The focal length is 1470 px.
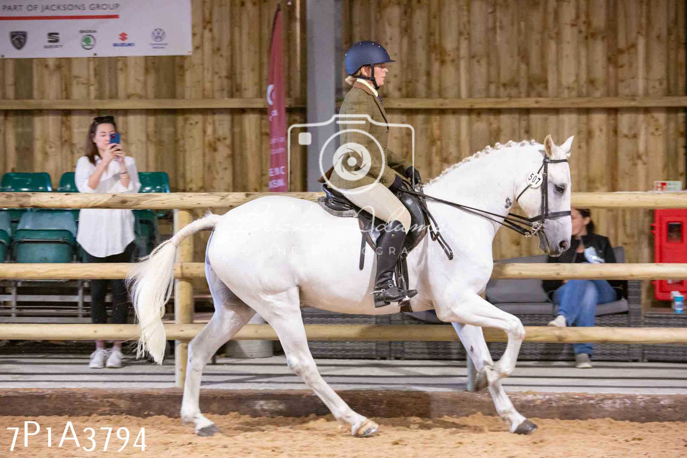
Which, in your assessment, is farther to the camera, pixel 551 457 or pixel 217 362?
pixel 217 362

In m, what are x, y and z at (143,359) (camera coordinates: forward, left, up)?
(12.74, 1.73, -1.13)

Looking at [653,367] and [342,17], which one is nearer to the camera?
[653,367]

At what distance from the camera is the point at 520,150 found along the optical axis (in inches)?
347

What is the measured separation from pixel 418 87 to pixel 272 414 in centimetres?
998

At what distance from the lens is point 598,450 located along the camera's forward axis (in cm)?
802

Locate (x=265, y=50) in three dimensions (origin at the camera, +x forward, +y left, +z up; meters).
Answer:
(19.08, 1.01, 2.32)

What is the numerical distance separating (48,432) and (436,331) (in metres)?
2.53

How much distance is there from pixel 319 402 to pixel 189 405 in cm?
102

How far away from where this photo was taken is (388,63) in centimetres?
1917

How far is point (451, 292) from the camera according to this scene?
845cm

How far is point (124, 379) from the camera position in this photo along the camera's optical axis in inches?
428

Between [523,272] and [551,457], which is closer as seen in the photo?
[551,457]

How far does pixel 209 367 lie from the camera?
39.4 feet

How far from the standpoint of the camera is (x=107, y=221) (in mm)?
11820

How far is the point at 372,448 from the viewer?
8.18m

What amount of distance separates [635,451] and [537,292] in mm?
5263

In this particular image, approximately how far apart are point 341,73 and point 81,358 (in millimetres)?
7165

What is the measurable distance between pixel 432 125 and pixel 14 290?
23.9ft

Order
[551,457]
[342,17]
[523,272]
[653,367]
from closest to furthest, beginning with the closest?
[551,457]
[523,272]
[653,367]
[342,17]

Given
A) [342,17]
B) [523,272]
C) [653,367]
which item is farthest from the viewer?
[342,17]

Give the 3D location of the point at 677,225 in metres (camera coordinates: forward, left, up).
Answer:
(17.91, -4.06, 0.05)

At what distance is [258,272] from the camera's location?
8508 millimetres
